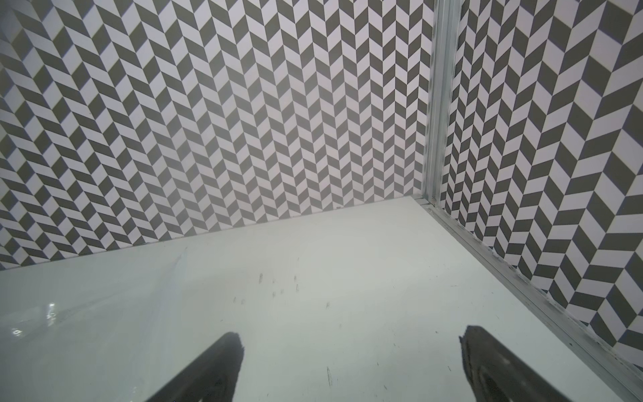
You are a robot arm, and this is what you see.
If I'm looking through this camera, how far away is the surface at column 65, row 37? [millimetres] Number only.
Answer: 337
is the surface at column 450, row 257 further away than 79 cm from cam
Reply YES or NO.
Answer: NO
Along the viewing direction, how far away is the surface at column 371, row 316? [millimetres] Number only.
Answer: 255
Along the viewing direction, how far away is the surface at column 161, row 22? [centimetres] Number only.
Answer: 34.7
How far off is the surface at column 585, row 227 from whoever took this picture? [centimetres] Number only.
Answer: 25.0
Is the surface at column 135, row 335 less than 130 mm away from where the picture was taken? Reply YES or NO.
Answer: NO
